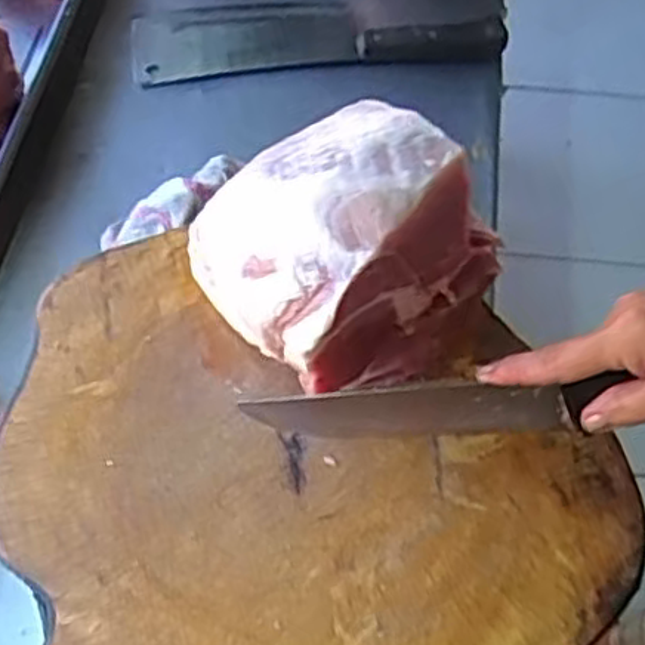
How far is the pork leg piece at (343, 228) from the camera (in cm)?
57.7
